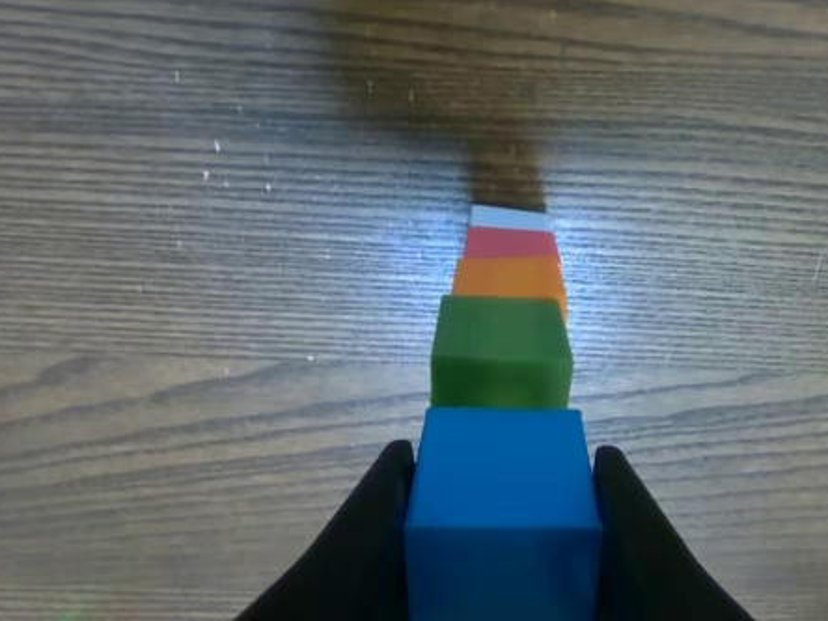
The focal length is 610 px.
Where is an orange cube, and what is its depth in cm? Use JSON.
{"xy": [491, 276], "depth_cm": 14.5}
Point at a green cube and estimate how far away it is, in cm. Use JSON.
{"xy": [500, 349], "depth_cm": 11.0}
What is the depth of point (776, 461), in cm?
24.8
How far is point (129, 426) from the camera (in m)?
0.238
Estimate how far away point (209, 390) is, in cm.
23.3
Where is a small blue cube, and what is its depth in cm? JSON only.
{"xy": [504, 524], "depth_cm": 7.6}
